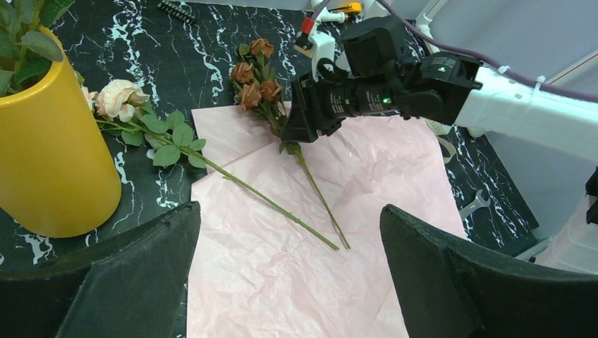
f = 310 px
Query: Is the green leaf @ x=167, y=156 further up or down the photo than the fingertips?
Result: up
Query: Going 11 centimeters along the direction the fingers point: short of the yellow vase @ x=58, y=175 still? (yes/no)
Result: no
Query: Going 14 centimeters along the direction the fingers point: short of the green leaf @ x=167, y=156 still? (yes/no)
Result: yes
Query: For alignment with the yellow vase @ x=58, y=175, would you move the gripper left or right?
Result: left
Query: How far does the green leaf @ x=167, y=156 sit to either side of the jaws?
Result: 7.4 inches to the left
